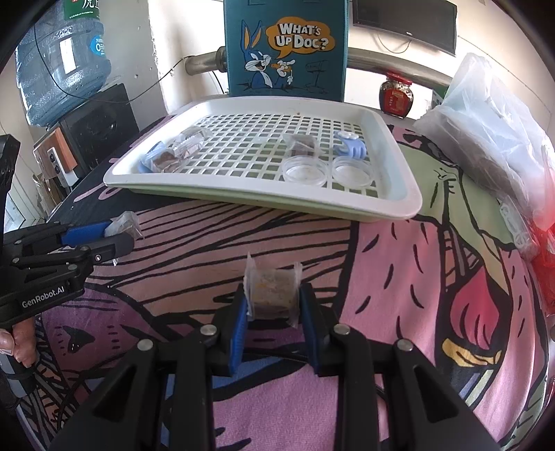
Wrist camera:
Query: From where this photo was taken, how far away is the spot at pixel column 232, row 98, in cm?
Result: 31.3
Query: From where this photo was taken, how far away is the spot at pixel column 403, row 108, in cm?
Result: 35.1
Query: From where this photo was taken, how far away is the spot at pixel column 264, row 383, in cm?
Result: 9.4
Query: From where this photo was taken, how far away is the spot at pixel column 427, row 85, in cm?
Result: 32.4
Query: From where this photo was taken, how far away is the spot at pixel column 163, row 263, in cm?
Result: 14.7
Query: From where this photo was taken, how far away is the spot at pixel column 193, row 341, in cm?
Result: 6.8
